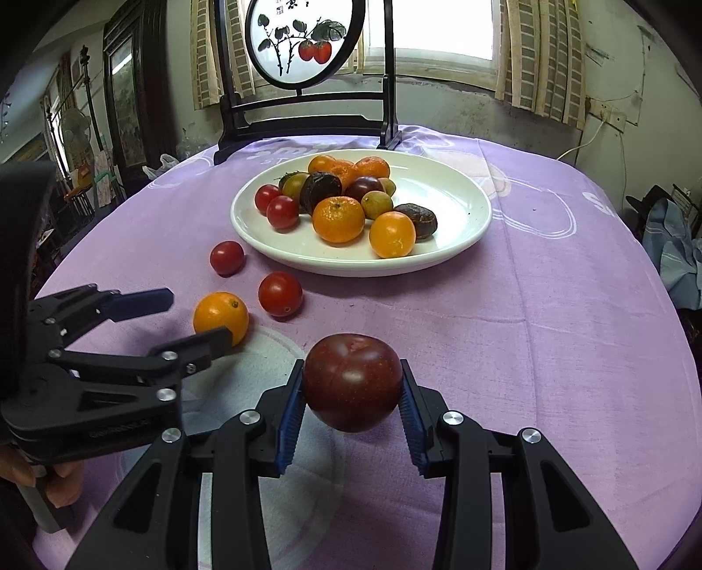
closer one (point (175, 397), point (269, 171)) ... Point (175, 397).
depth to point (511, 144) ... 79.0 centimeters.
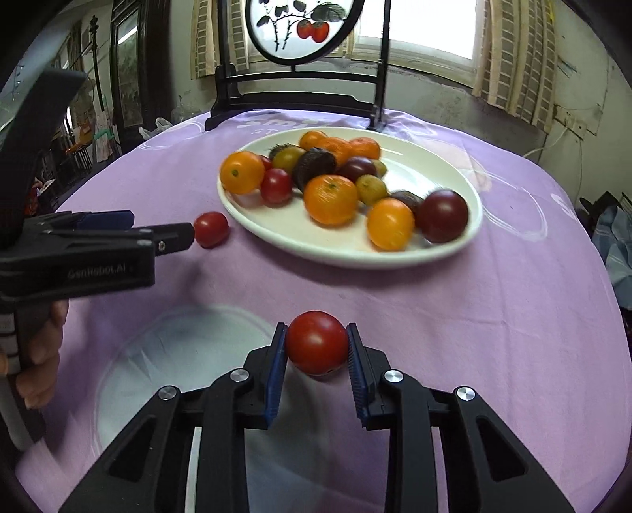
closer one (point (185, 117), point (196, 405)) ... Point (196, 405).
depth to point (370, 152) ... 24.0 centimeters.
